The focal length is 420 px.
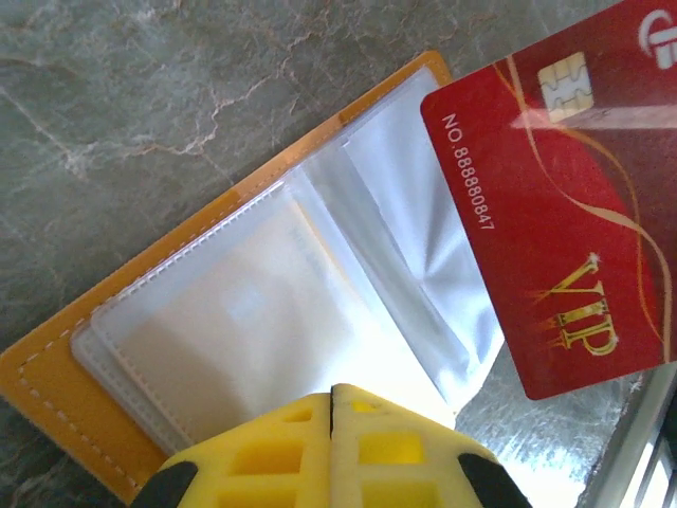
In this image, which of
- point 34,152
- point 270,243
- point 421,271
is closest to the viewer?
point 34,152

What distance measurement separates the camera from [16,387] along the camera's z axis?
70 millimetres

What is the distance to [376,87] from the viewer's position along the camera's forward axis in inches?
5.48

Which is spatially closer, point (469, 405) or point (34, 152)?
point (34, 152)

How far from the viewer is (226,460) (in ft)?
0.205

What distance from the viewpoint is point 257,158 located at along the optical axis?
0.110 m

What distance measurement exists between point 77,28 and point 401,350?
4.46 inches

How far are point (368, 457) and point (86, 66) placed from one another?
97 mm

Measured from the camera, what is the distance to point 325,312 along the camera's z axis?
0.108m

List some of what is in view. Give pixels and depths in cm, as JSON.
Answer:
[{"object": "red card", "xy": [561, 202], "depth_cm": 9.0}]

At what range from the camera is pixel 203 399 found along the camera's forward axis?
0.086 m

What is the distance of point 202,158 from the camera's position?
101mm

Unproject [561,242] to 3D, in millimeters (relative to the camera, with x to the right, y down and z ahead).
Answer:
(51, -3, 92)

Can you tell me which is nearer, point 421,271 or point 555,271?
point 555,271

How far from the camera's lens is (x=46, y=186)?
81mm

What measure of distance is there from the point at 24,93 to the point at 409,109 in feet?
0.345

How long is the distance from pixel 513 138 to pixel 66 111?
0.093m

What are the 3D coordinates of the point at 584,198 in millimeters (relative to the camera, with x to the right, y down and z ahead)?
(54, -12, 89)
